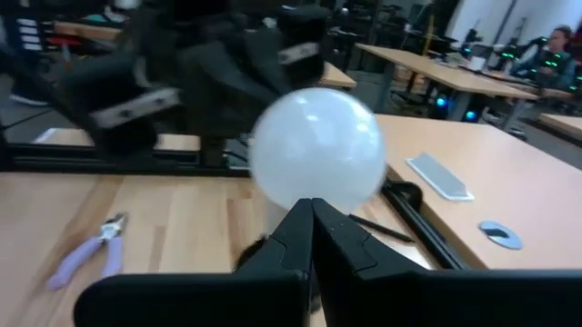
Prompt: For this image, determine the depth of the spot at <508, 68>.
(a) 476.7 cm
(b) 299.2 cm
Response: b

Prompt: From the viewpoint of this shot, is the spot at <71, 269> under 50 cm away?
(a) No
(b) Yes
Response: b

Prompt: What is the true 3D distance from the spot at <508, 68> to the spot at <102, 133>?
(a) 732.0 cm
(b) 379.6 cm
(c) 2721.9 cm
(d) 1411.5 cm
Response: b

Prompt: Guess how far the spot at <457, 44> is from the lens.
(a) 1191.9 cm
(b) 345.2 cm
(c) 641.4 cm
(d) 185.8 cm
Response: b

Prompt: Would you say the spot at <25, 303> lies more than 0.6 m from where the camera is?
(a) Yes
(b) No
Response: b

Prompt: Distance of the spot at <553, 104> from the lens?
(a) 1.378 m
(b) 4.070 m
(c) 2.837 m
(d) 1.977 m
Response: c

